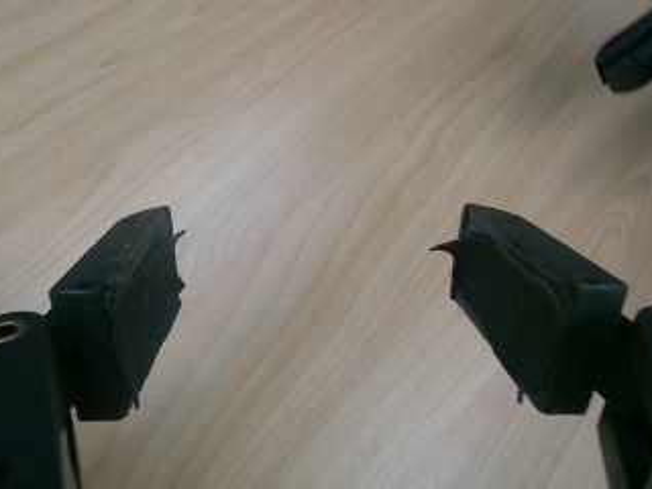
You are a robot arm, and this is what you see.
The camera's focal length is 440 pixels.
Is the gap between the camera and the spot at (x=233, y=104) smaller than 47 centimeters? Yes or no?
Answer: Yes
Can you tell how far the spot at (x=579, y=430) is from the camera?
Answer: 22.8 centimeters
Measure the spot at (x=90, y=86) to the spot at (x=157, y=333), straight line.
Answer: 23.4 centimeters
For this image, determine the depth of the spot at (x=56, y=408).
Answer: 5.3 centimeters
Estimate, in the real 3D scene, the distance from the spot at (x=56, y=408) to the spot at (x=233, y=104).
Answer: 24.6 centimeters
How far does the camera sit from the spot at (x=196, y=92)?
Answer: 27.1 centimeters
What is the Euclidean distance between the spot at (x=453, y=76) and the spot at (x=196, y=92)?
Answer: 17.8 centimeters
